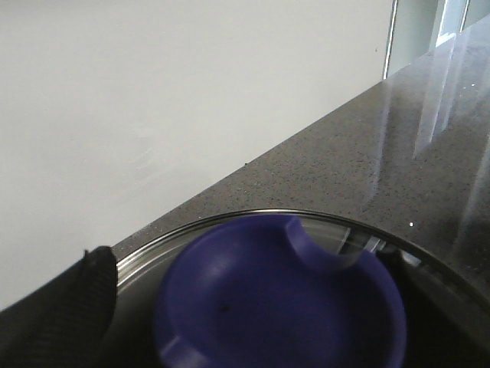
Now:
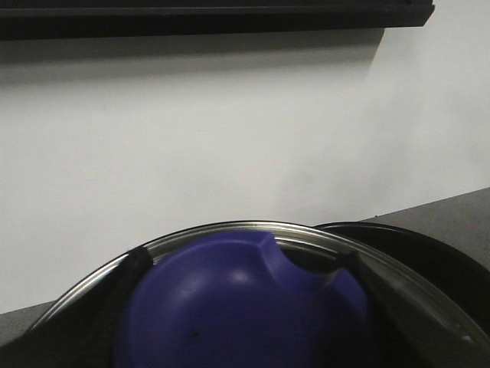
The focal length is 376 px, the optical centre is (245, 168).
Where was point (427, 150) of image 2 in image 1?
[290, 61]
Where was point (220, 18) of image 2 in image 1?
out of view
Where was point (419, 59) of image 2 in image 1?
out of view
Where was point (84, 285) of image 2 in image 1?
moved
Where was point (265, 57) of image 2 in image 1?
out of view
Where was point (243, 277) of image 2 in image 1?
moved
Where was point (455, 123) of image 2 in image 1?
[316, 19]
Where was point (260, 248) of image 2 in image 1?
moved
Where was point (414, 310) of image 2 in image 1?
on the gripper
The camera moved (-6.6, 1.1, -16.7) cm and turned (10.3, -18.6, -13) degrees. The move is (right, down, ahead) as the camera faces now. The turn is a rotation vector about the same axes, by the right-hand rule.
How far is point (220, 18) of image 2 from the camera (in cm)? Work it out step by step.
In image 1: out of view, so can't triangulate
Depth ~ 33.6 cm
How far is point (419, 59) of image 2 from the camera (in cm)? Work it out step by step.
In image 1: out of view, so can't triangulate
Depth ~ 52.4 cm
